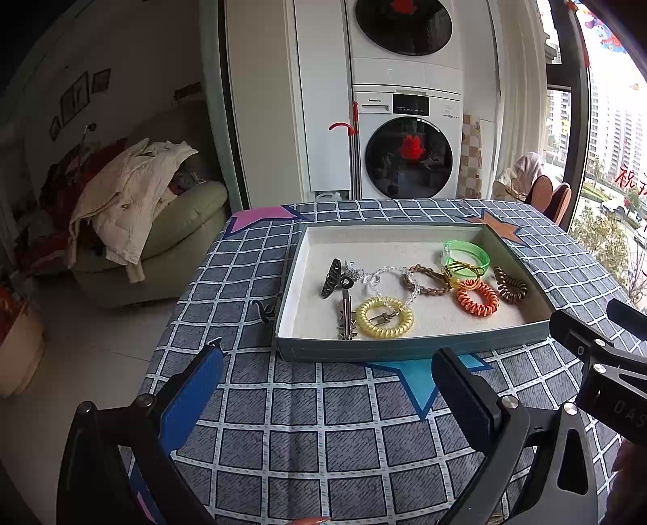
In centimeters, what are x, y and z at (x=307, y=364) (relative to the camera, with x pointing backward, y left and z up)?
(-21.5, 1.6, -8.0)

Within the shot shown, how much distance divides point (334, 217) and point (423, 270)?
0.214 meters

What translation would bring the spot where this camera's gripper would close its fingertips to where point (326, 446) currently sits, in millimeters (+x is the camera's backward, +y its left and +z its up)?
(-23, -1, -90)

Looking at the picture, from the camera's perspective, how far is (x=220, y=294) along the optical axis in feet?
0.996

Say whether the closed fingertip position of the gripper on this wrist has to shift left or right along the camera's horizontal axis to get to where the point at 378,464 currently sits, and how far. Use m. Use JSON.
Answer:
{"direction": "right", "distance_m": 0.037}

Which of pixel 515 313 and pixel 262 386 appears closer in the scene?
pixel 262 386

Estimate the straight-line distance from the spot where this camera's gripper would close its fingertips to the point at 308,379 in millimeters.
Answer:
91

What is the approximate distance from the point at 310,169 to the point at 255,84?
604 mm

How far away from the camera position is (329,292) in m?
0.277

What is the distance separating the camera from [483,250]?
1.021ft

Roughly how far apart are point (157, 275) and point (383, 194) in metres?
1.208

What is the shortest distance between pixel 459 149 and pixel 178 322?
58.01 inches

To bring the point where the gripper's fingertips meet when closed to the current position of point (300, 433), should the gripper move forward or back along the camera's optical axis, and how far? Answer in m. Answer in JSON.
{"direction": "forward", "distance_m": 0.031}

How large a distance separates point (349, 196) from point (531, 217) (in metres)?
1.073

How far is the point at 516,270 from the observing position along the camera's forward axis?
25.9 cm

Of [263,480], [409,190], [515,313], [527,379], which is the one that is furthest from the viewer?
[409,190]

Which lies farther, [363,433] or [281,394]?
[281,394]

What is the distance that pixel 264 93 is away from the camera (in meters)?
0.791

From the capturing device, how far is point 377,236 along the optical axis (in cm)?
36.2

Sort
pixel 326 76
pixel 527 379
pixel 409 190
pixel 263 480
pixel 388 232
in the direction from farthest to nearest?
pixel 409 190 → pixel 326 76 → pixel 388 232 → pixel 527 379 → pixel 263 480

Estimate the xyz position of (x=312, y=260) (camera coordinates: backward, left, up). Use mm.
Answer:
(-343, 19, 21)

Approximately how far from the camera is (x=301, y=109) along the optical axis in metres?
1.041

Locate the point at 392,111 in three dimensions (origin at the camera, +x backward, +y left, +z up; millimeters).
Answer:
(-1031, -337, 836)

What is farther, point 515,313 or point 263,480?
point 515,313

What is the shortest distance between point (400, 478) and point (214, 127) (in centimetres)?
123.9

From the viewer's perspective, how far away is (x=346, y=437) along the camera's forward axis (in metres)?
0.158

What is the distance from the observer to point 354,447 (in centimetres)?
15.0
